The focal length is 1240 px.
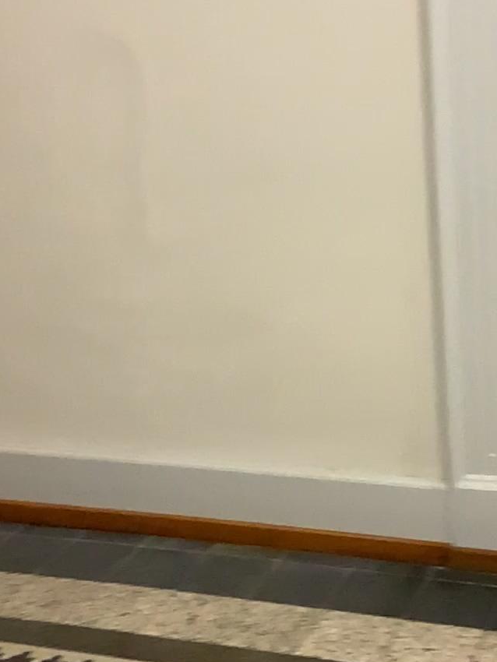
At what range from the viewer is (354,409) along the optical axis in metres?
3.14

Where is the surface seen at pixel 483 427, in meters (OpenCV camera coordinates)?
(0.60, 0.25, 3.12)

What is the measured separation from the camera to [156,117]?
3.11 m

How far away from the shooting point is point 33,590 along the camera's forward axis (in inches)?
126

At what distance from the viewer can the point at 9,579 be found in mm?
3272

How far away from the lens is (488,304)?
3.09 m

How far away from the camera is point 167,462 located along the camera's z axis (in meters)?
3.40

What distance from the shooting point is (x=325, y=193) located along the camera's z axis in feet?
9.82

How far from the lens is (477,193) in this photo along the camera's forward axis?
9.76 feet

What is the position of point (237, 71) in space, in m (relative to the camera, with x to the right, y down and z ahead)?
(-0.03, -0.63, 2.98)

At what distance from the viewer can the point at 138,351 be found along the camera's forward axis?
3.35 metres
